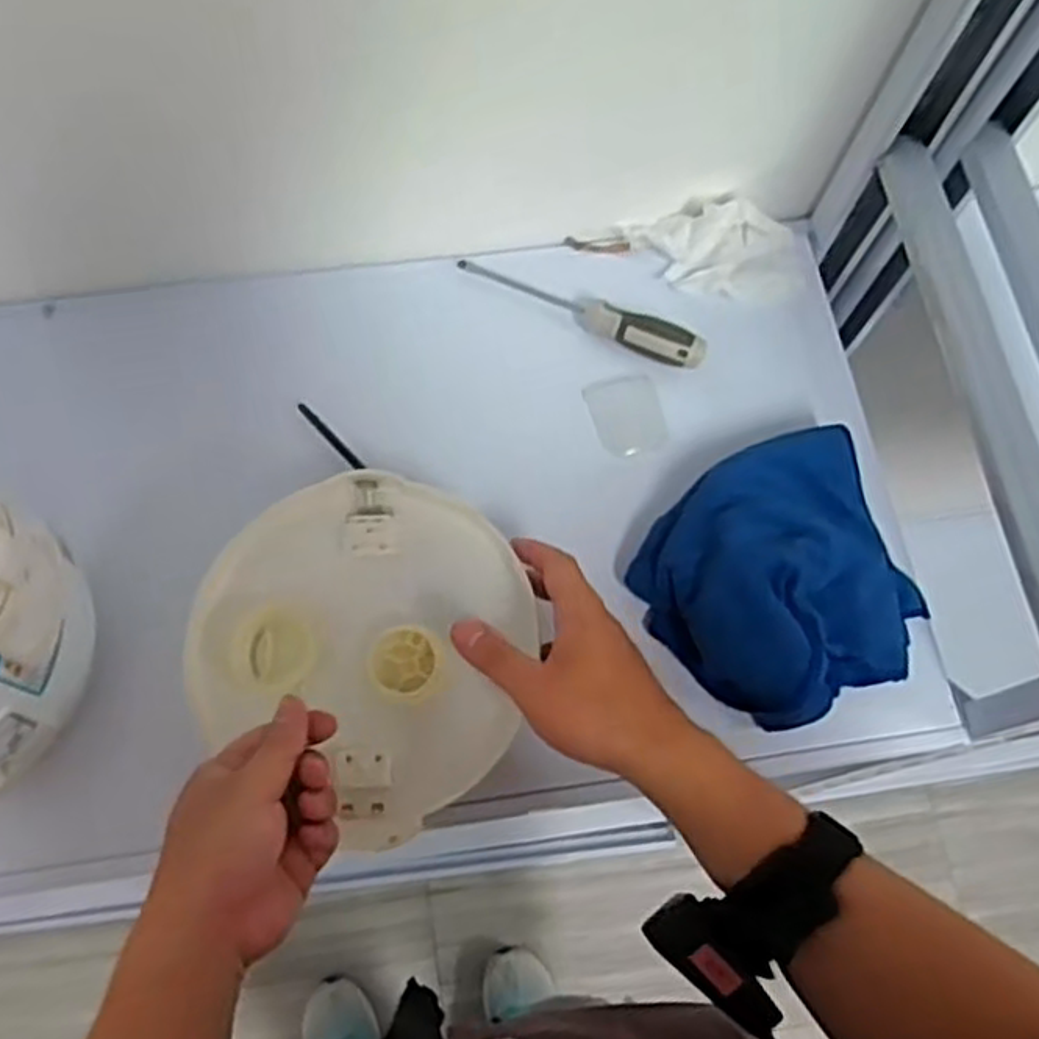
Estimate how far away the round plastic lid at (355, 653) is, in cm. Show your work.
Opposite edges: (414, 480), (215, 754)
Actual size across the line of sight ≈ 20.3 cm
Size in the image = √((414 - 215)² + (754 - 480)²) = 339 px
Focal length ≈ 950 px
Distance from the camera = focal length × actual size / size in the image = 950 × 20.3 / 339 = 56.9 cm
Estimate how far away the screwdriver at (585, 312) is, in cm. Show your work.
Opposite edges: (457, 268), (705, 352)
Actual size across the line of sight ≈ 18.8 cm
Size in the image = √((705 - 457)² + (352 - 268)²) = 262 px
Distance from the camera = focal length × actual size / size in the image = 950 × 18.8 / 262 = 68.2 cm
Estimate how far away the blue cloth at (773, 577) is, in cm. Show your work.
Opposite edges: (711, 466), (828, 712)
Actual size across the line of sight ≈ 17.2 cm
Size in the image = √((828 - 711)² + (712 - 466)²) = 272 px
Distance from the camera = focal length × actual size / size in the image = 950 × 17.2 / 272 = 60.1 cm
